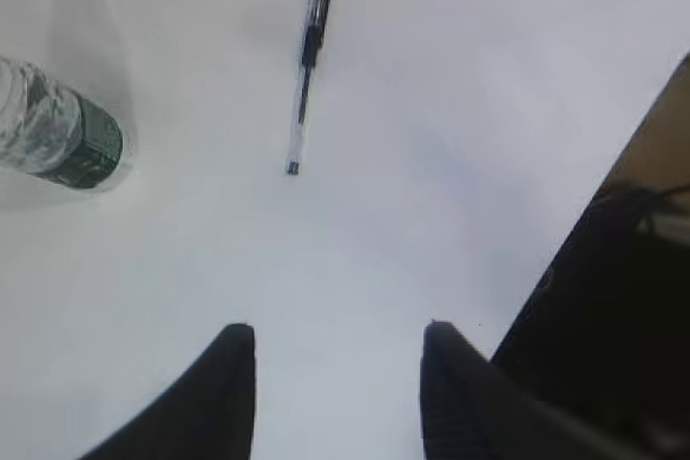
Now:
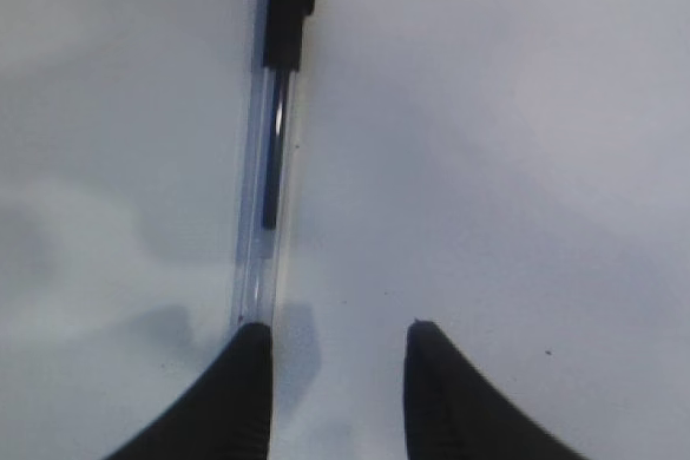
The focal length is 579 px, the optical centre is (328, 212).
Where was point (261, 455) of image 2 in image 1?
on the gripper
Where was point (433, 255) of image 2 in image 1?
[362, 133]
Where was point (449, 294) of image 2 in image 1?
[367, 148]
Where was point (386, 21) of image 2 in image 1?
[347, 50]
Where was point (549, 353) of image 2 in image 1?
[406, 171]
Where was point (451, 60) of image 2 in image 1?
[370, 64]
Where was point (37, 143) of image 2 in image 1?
[223, 92]
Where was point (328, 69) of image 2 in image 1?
[325, 67]
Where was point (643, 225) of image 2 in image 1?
[445, 124]
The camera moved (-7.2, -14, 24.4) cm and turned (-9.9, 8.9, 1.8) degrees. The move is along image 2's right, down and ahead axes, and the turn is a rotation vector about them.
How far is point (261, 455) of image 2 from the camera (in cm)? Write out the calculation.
Same point in image 1: it moves with the camera, so can't triangulate
Estimated depth ≈ 10.5 cm
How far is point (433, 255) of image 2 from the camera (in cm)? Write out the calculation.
Same point in image 1: (362, 133)
Lens distortion: small
With the camera's turn undone = (362, 133) rotated by (9.9, -8.9, -1.8) degrees = (267, 27)
Shift in y = 27 - 255 = -228 px
Pixels from centre = 27 - 212 = -185 px
Depth = (focal length * move down - pixels from centre * move ahead) / shift = (579 * (-14) - (-185) * 24.4) / (-228) = (-8106 - (-4514)) / (-228) = -3592 / (-228) = 15.8 cm
